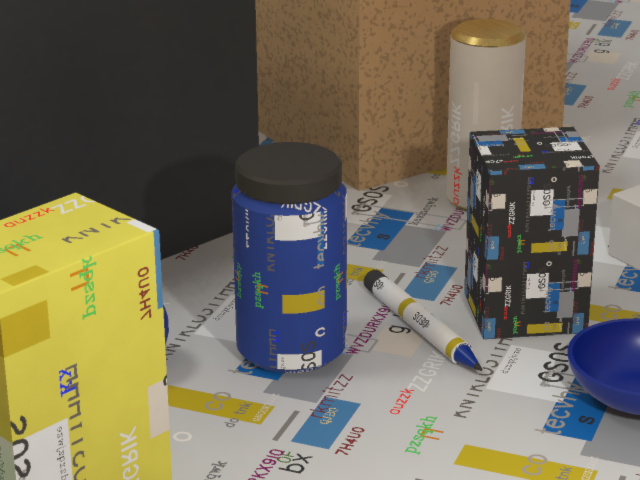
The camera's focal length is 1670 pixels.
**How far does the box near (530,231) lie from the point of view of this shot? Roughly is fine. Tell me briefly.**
Around 1023 millimetres.

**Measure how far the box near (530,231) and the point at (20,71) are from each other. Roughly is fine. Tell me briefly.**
Best guess: 328 millimetres.

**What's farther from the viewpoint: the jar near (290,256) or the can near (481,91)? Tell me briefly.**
I think the can.

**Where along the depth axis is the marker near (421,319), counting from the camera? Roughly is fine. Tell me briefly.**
Roughly 1051 millimetres.

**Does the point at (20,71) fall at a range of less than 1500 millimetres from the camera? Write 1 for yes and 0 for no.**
1

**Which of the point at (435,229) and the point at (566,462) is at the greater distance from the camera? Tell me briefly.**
The point at (435,229) is farther.

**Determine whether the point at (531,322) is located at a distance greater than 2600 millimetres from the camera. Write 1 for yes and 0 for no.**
0

